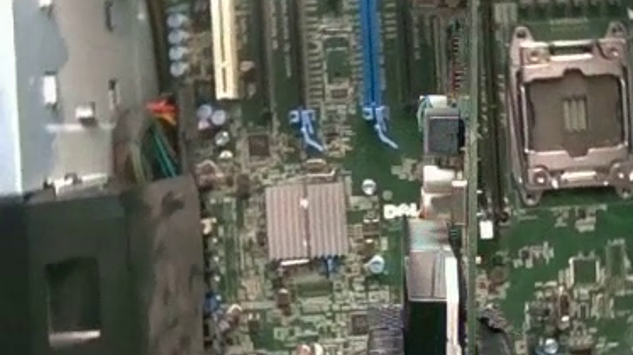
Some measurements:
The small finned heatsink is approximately 0.04 m in width.
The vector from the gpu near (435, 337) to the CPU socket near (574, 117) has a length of 0.28 m.
